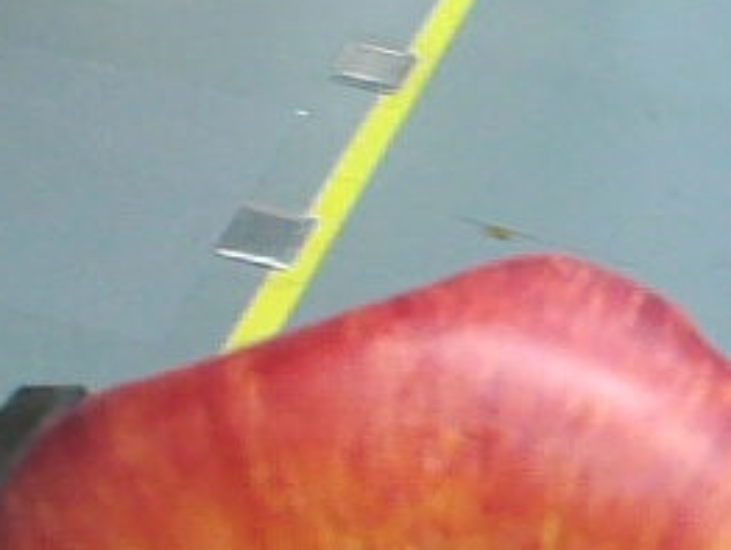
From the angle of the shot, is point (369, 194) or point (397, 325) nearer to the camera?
point (397, 325)

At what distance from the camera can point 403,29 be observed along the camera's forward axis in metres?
2.292

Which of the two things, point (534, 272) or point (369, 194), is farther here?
point (369, 194)

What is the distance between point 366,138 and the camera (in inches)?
81.79

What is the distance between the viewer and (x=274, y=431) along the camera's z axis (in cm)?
9.1

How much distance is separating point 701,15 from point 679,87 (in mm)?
222

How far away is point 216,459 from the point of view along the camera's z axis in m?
0.091

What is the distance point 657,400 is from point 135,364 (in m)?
1.693

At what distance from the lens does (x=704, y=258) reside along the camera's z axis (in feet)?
6.164

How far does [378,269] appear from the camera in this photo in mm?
1872

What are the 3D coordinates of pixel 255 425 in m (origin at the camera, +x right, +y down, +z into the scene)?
(-0.007, 0.010, 0.092)

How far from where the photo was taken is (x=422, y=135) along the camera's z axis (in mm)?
2082

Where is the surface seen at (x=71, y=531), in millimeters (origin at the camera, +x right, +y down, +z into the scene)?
(-19, 16, 92)

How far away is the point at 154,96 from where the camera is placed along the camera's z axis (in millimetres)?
2160

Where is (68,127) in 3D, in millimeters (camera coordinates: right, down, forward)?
(-449, -225, 2105)

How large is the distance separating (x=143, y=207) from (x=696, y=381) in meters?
1.911

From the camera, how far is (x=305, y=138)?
208.1 cm

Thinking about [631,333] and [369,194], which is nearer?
[631,333]

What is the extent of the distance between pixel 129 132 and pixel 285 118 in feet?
0.770
